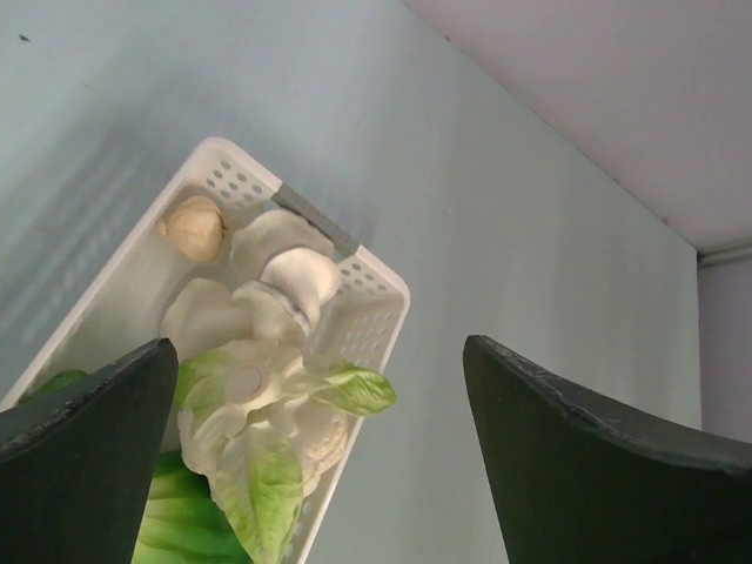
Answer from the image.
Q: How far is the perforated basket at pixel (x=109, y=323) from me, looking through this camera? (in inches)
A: 14.7
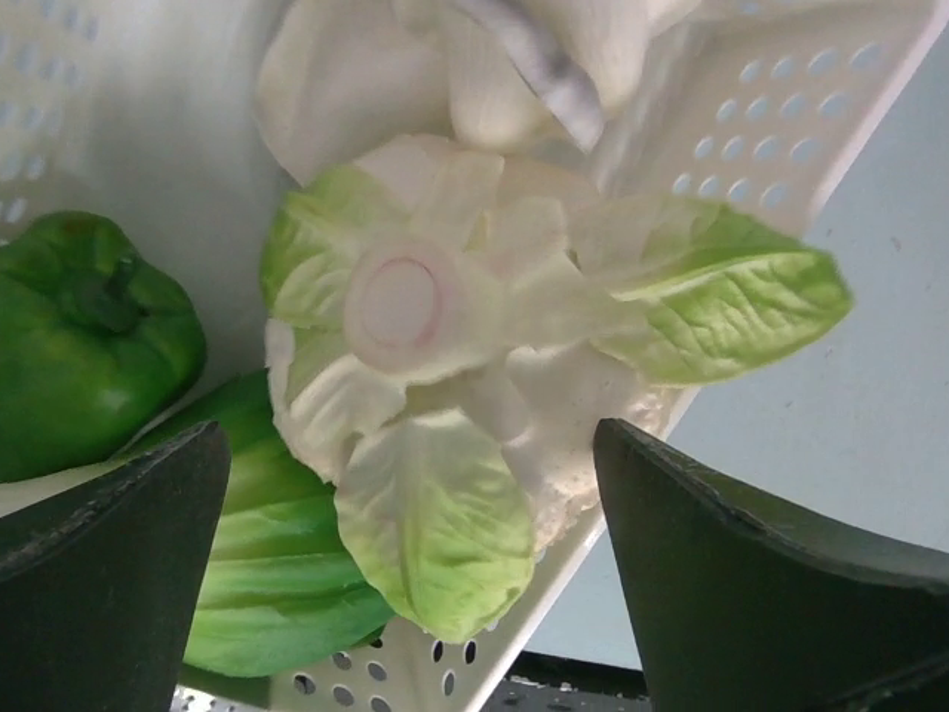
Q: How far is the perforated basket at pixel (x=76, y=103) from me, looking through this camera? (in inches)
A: 7.9
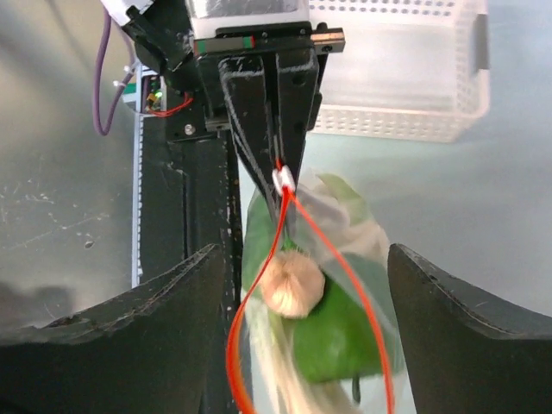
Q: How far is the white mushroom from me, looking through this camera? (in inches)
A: 9.5
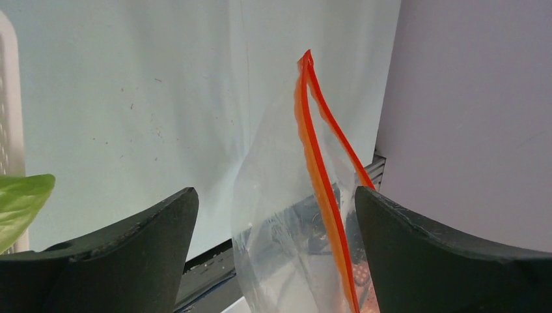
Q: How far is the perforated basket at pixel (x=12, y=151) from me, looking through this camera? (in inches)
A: 6.1
